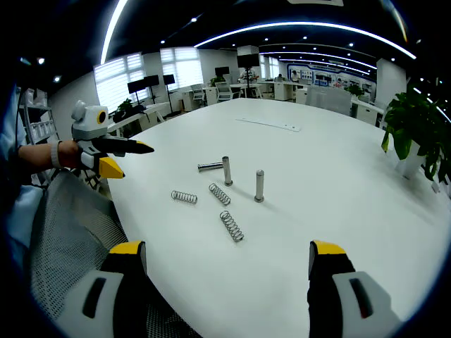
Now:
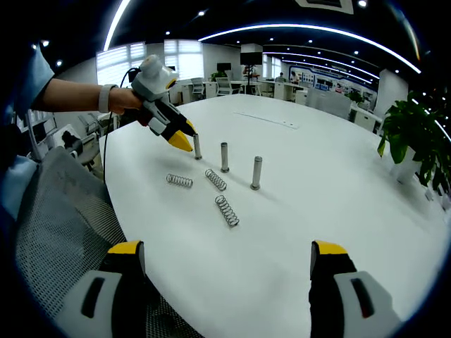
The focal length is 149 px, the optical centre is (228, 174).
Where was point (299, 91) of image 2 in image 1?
[299, 90]
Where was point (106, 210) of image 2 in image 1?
[115, 228]
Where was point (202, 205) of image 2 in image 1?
[207, 221]
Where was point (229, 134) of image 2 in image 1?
[231, 143]
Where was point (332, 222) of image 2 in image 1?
[337, 229]
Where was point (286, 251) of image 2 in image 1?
[290, 262]
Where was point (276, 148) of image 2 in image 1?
[279, 154]
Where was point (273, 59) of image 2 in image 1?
[270, 59]
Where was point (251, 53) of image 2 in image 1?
[247, 55]
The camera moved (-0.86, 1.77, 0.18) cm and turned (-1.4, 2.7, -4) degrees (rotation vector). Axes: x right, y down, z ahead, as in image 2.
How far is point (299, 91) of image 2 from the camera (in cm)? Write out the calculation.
Match in image 1: (299, 90)
Lens distortion: too large to triangulate
Depth ≈ 220.5 cm
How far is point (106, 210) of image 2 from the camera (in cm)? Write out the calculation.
Match in image 1: (115, 228)
Lens distortion: too large to triangulate
Depth ≈ 24.4 cm
